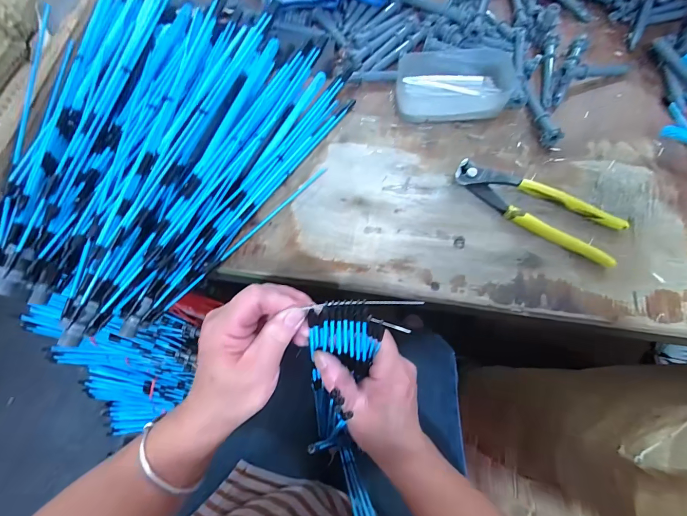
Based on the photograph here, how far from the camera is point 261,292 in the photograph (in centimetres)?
23.6

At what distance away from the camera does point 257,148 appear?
1.071ft

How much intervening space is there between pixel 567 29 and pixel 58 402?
158.8 centimetres

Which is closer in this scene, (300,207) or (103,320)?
(103,320)

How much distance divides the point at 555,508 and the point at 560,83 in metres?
0.547

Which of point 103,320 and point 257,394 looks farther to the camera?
point 103,320

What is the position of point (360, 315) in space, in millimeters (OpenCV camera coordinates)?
(12, 40, 238)

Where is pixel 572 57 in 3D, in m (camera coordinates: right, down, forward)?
(0.267, -0.234, 0.402)

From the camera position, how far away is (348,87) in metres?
0.401

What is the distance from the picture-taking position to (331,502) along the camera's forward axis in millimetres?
344

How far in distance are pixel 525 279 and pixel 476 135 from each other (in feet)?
0.546

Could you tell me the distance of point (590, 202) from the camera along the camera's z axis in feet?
1.137

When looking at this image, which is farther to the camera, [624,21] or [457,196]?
[624,21]

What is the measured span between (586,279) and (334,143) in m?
0.283

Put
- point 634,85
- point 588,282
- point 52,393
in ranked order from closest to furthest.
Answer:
point 588,282 < point 634,85 < point 52,393

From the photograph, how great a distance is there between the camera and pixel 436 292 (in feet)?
1.046

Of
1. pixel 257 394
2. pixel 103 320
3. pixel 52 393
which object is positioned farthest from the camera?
pixel 52 393

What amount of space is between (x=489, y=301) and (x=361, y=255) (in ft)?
0.409

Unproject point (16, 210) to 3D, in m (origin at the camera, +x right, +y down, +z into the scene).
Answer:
(-0.247, -0.036, 0.260)

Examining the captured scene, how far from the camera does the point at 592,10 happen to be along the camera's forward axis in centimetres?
44.8

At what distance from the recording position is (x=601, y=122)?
1.256 ft

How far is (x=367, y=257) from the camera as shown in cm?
32.9

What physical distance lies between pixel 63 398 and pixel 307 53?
53.29 inches
